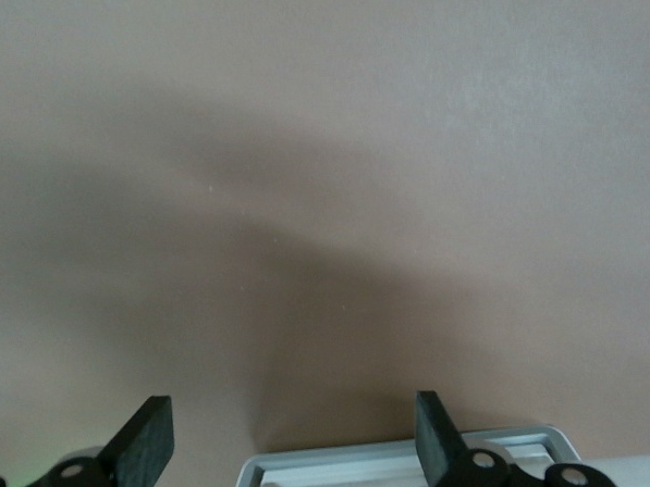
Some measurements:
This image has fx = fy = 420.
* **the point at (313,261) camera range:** 33.5 centimetres
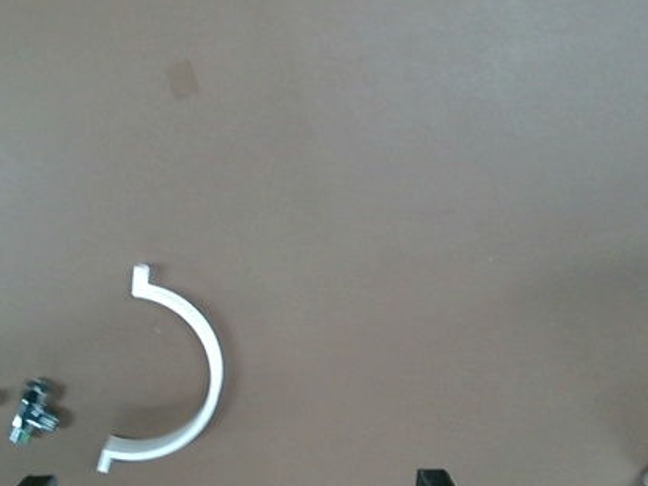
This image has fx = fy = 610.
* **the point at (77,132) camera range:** 51.7 centimetres
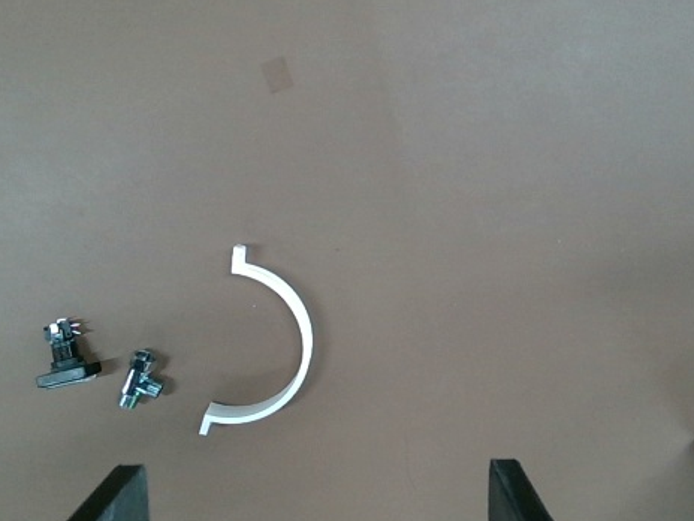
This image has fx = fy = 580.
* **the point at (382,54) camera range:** 53.7 centimetres
